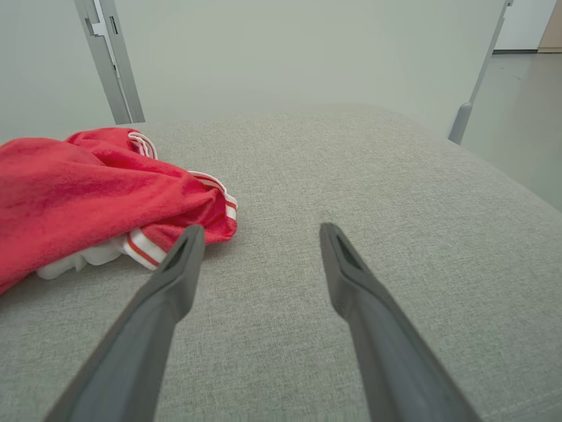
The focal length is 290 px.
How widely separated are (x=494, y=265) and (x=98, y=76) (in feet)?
2.659

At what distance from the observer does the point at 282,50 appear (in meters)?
0.714

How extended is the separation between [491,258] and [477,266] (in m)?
0.017

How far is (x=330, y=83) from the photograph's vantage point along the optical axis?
0.794 m

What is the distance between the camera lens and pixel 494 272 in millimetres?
231

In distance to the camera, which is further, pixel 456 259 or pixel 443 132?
pixel 443 132

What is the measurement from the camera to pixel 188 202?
20.5 centimetres

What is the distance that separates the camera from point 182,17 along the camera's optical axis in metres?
0.619

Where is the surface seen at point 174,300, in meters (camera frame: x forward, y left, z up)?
(0.078, 0.030, -0.025)

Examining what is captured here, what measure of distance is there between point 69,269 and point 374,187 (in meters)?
0.281

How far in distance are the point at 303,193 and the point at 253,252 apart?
8.9cm

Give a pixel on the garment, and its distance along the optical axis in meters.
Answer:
(29,198), 0.176 meters

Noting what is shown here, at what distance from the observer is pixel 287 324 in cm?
18.8

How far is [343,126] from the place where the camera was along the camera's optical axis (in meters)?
0.430

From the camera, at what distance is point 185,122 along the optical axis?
1.430 ft

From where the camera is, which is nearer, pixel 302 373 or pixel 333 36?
pixel 302 373

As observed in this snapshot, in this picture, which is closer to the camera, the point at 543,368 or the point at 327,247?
the point at 327,247

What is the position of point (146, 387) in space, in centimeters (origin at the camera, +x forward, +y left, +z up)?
(5.9, 2.9, -3.8)
